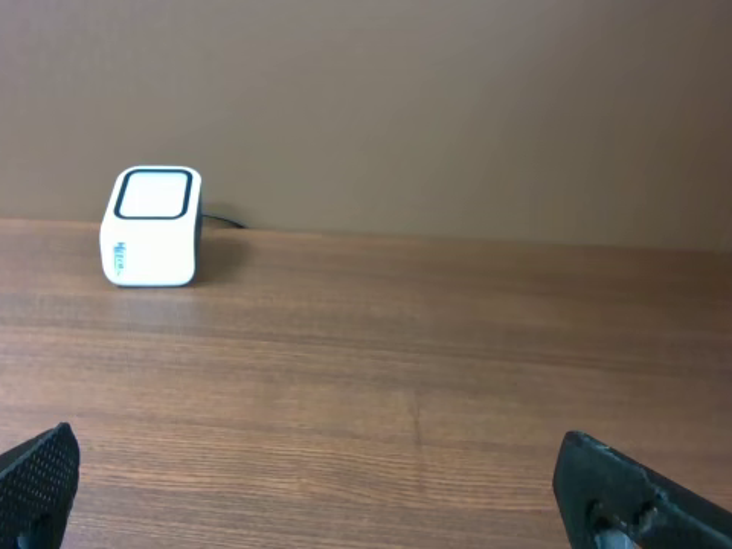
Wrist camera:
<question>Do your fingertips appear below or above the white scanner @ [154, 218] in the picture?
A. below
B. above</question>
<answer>A</answer>
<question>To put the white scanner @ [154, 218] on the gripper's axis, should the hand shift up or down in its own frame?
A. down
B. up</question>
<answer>A</answer>
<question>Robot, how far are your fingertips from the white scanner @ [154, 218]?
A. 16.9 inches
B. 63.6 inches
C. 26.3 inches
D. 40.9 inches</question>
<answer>A</answer>
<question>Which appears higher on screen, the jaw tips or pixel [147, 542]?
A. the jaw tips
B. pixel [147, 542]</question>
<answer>A</answer>
